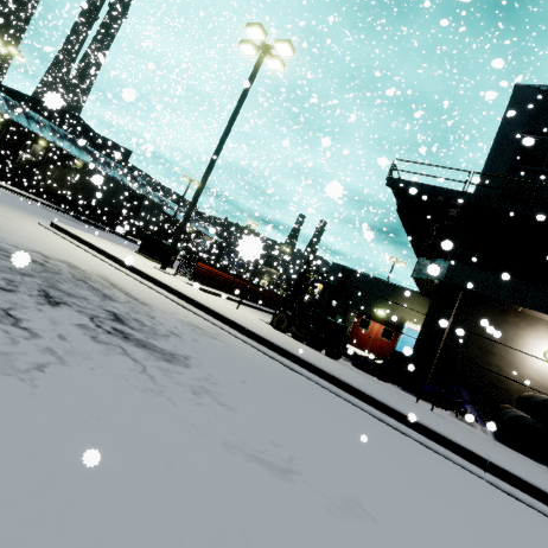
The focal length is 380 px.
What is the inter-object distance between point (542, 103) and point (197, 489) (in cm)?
2247

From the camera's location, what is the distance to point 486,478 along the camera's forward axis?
21.4 feet

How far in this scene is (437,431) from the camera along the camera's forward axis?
23.7 ft

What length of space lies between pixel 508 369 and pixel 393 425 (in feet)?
40.0

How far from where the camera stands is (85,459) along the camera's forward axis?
2.07 metres

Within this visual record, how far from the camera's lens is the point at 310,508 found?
2.93m

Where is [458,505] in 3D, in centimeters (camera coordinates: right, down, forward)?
(196, 248, 466)

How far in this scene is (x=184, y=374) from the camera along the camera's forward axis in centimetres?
446

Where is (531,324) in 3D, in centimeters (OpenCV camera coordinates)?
(1031, 190, 1683)

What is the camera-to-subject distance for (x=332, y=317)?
2728cm

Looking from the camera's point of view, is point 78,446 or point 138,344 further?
point 138,344

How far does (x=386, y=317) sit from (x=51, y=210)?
1002 inches

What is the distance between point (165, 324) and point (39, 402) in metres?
4.16

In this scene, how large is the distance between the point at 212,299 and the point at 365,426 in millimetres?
7135

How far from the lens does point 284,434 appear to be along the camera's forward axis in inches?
163

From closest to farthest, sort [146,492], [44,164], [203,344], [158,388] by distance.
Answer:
[146,492]
[158,388]
[203,344]
[44,164]

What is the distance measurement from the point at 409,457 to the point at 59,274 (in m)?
6.24

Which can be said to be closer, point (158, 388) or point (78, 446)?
point (78, 446)

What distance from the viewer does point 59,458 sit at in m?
2.06

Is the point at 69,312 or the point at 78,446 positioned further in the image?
the point at 69,312

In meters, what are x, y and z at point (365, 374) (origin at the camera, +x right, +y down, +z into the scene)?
(2.87, 3.14, 13.02)

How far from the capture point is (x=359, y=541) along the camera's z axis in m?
2.86

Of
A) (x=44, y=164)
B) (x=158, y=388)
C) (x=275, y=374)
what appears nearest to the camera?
(x=158, y=388)
